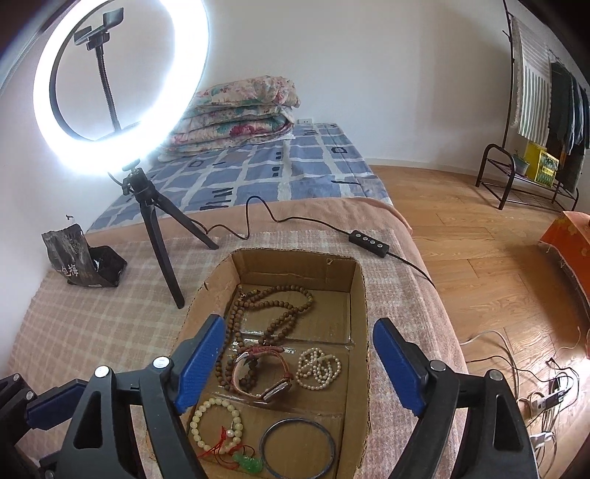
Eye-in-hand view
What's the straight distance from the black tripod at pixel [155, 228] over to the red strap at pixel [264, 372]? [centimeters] 23.2 cm.
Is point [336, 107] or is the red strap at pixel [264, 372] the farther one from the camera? Point [336, 107].
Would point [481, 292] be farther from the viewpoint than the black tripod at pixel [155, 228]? Yes.
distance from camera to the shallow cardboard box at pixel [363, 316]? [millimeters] 205 mm.
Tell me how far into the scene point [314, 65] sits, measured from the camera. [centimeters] 101.4 cm.
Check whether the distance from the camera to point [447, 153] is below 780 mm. No.
